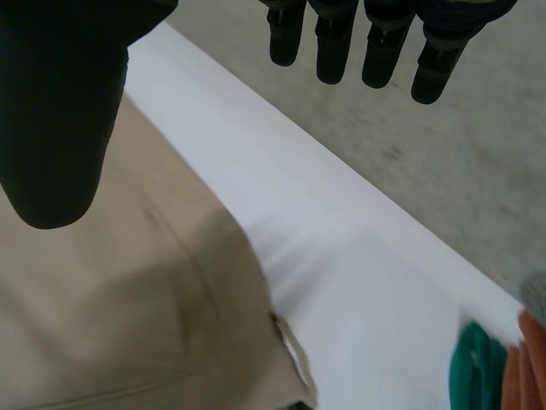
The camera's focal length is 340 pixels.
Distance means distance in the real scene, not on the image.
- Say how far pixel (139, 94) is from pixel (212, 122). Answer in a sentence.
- I get 4.5 inches.
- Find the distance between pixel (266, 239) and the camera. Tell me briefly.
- Estimated at 14.7 inches.
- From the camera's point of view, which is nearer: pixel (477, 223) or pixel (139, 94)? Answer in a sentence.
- Pixel (139, 94) is closest.
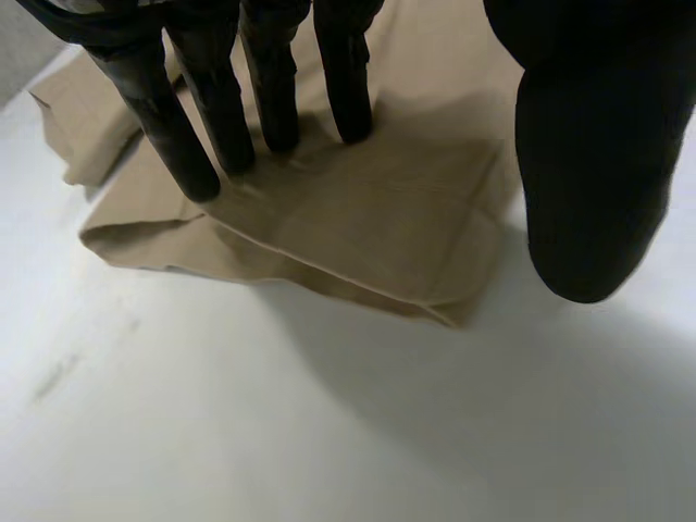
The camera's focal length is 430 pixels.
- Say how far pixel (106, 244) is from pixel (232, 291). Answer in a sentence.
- I get 3.7 inches.
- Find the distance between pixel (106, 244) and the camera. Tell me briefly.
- Estimated at 8.9 inches.
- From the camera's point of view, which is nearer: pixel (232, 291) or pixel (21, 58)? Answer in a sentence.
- Pixel (232, 291) is closest.
